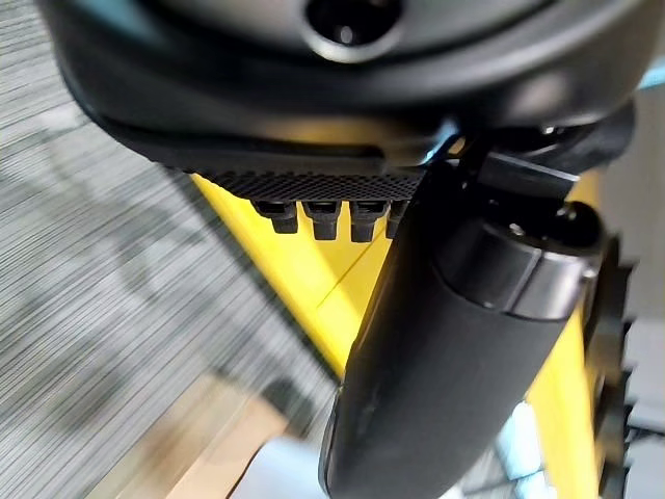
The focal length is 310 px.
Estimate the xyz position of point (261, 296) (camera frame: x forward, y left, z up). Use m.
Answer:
(0.798, 0.215, -0.083)

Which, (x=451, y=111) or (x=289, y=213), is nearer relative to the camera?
(x=451, y=111)

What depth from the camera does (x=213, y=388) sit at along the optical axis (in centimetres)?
61.3

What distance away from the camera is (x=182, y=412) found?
594mm

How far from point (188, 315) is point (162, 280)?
91 mm

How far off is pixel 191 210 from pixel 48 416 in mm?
429

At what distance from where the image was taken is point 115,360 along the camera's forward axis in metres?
0.583

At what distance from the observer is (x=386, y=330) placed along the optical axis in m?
0.071

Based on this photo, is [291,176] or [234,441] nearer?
[291,176]

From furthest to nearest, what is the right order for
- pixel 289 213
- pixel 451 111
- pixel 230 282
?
pixel 230 282 > pixel 289 213 > pixel 451 111

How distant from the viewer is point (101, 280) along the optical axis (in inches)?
22.51

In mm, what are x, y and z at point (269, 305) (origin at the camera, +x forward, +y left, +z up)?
(818, 199, -107)

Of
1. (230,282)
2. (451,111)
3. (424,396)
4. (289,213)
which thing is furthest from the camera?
(230,282)

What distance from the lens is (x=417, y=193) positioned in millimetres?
68

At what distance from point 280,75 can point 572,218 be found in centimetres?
5.9

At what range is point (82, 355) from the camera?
550 millimetres

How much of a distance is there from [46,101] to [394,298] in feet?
2.411

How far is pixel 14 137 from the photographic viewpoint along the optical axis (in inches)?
19.40

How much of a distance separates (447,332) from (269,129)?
5.0 centimetres

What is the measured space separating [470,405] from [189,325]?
70.9 centimetres

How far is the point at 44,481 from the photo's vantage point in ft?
1.664

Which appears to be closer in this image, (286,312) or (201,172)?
(201,172)

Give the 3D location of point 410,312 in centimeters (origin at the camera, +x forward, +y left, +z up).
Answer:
(6.5, -1.3, -1.0)
